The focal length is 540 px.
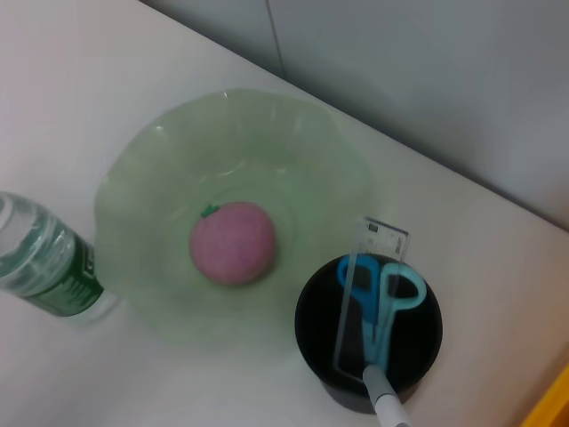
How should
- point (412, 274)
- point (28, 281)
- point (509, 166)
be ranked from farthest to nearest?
point (509, 166) > point (28, 281) > point (412, 274)

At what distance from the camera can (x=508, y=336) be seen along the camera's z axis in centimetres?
38.9

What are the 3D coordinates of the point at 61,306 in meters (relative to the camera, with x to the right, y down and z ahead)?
(-0.164, 0.066, 0.391)

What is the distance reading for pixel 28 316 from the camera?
44.8 cm

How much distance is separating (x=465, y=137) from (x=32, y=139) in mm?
402

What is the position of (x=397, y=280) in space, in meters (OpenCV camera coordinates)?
(0.062, 0.038, 0.311)

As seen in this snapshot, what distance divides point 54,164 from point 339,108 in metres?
0.275

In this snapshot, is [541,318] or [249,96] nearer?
[541,318]

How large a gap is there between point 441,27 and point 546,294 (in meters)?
0.206

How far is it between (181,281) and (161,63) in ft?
0.786

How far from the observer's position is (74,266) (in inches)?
14.75

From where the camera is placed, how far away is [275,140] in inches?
18.09

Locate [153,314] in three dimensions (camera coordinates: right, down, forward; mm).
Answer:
(-106, 77, 417)

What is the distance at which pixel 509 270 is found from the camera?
0.409m

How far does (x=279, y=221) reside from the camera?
1.483ft

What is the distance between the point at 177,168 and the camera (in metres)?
0.459

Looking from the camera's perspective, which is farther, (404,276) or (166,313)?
(166,313)

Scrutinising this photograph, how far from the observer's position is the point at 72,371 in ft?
1.384

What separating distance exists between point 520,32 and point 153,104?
34.1 centimetres

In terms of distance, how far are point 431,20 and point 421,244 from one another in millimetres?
168

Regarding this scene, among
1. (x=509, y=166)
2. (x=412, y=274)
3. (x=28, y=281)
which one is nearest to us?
(x=412, y=274)

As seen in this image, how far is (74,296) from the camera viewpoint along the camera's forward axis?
0.390m
